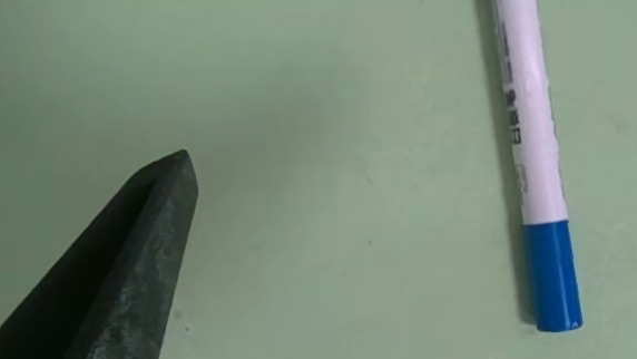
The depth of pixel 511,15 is 0.24 m.
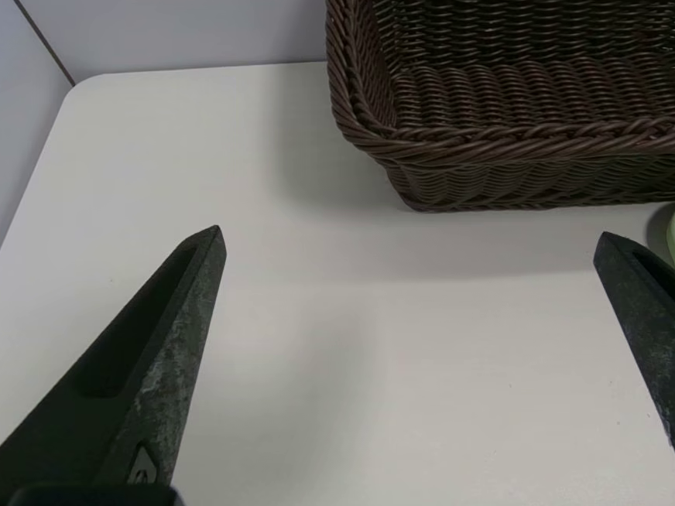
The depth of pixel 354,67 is 0.26 m.
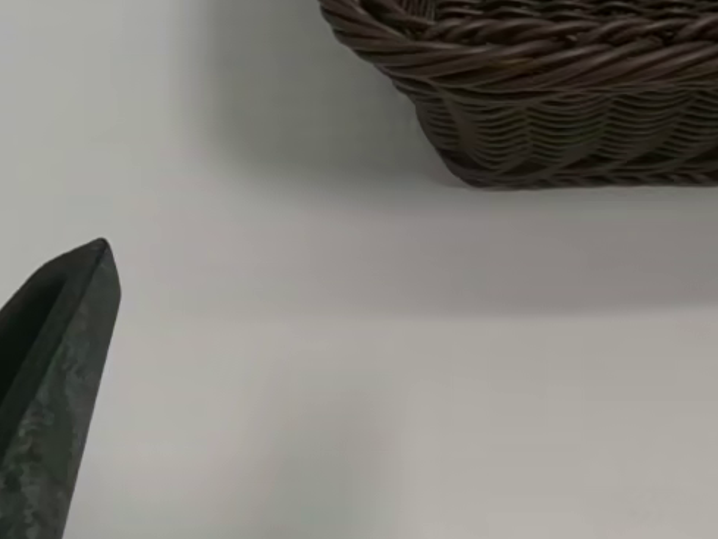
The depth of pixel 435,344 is 0.30 m.
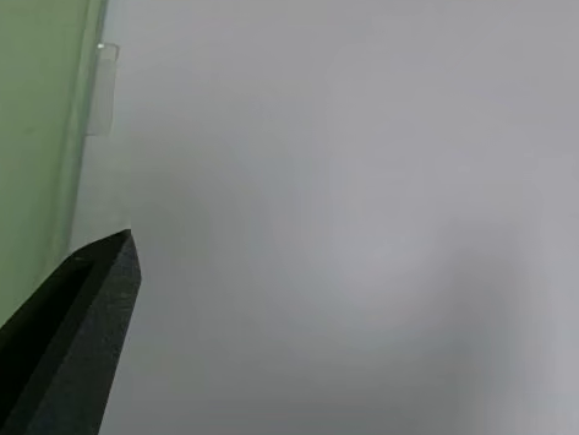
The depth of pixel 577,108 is 0.25 m.
